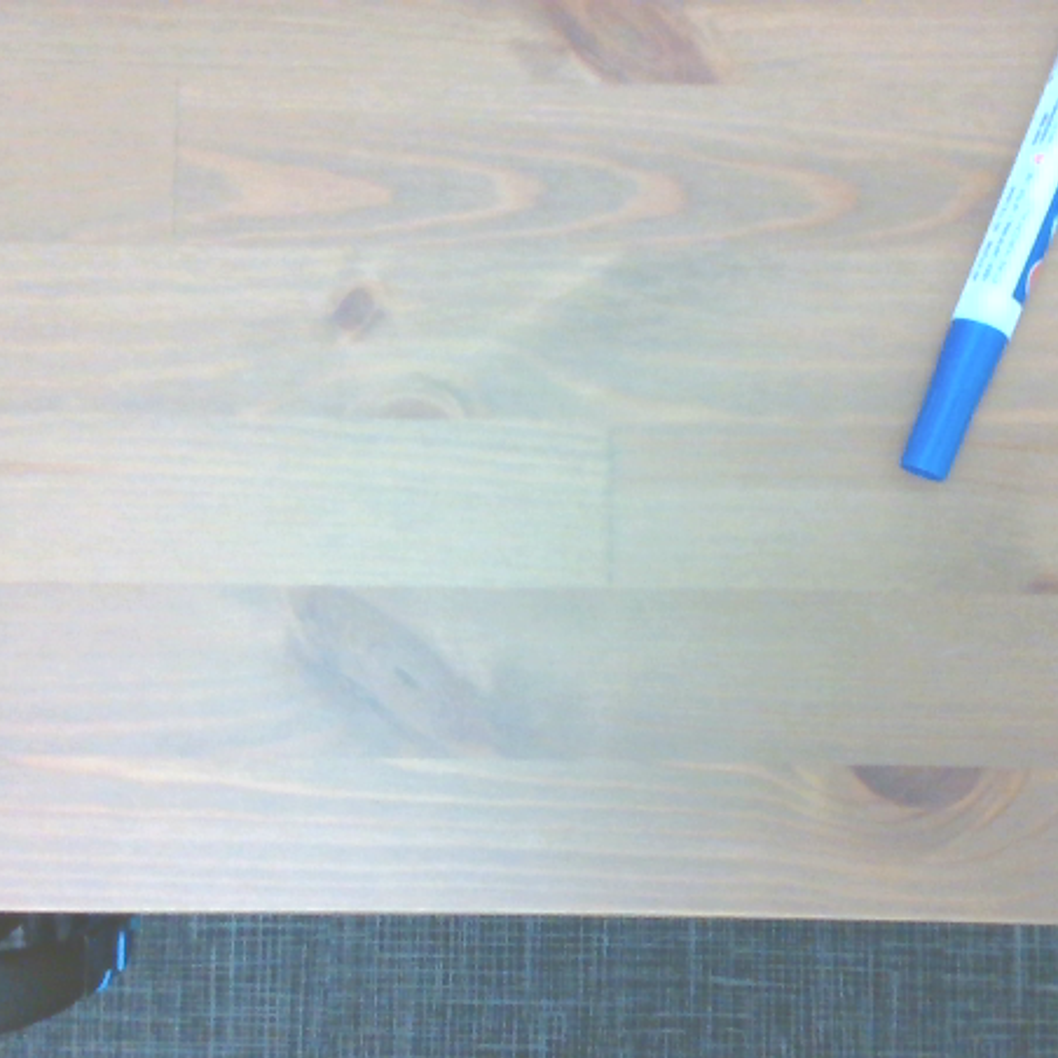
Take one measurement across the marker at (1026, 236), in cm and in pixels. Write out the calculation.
Actual span ≈ 1.6 cm
Endpoints: (991, 222), (1050, 246)
Apparent span = √((1050 - 991)² + (246 - 222)²) = 64 px
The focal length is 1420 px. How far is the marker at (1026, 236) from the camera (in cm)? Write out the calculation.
Distance = focal length × actual span / apparent span = 1420 × 1.6 / 64 = 35.5 cm
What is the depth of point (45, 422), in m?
0.382
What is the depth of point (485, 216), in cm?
38.3
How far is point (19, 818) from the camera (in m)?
0.377
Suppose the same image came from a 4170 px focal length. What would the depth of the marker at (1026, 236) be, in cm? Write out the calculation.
Distance = focal length × actual span / apparent span = 4170 × 1.6 / 64 = 104.2 cm
